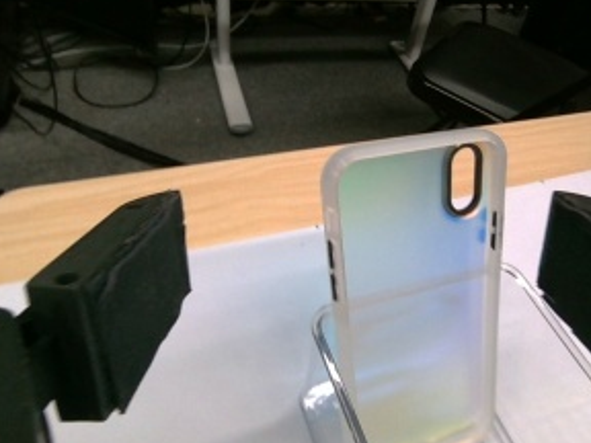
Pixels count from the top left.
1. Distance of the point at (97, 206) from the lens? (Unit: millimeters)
about 318 millimeters
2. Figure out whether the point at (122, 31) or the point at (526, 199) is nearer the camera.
the point at (526, 199)
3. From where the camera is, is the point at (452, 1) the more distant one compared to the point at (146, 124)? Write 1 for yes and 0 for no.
1
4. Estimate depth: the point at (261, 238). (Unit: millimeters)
about 285 millimeters
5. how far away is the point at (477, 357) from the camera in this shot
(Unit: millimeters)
about 199 millimeters
